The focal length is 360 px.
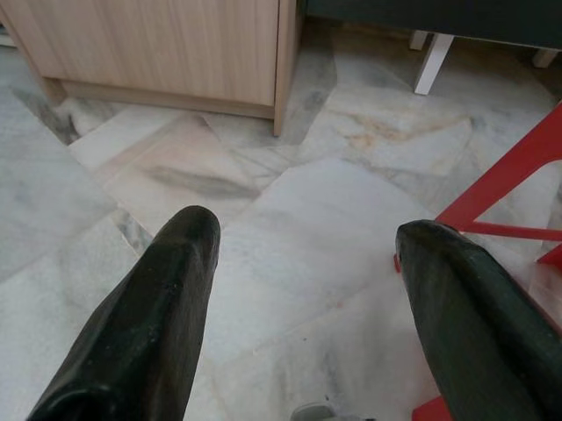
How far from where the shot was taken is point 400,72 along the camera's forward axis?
40.81 inches

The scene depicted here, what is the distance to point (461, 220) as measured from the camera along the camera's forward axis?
19.41 inches

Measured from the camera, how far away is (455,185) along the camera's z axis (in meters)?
0.80

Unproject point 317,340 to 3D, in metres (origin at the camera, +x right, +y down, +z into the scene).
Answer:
(0.059, 0.214, 0.583)

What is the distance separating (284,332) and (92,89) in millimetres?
713

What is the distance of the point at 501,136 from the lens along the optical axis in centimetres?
89.7

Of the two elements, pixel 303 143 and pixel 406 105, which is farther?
pixel 406 105

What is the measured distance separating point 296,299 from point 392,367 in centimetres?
18.8

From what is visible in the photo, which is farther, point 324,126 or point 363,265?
point 324,126

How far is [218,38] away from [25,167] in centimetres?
49.2

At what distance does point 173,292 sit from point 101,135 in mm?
871

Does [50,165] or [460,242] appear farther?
[50,165]

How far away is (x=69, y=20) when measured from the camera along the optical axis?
0.67 meters

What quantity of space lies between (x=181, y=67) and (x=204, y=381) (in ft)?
1.94

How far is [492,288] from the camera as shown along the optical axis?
0.06 metres

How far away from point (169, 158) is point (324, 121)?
38.8 centimetres

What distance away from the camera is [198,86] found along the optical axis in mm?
760

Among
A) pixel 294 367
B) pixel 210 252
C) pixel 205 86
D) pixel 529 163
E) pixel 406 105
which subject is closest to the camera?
pixel 210 252

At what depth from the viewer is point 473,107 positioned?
95.7 centimetres

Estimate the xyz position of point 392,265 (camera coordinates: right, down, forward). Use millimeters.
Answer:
(210, 103, 667)

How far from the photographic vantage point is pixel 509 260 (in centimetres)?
69.4

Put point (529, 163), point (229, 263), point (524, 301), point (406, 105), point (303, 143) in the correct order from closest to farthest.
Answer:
point (524, 301) → point (529, 163) → point (229, 263) → point (303, 143) → point (406, 105)

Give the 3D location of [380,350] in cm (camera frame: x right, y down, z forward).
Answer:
(16.3, 22.9, 58.0)
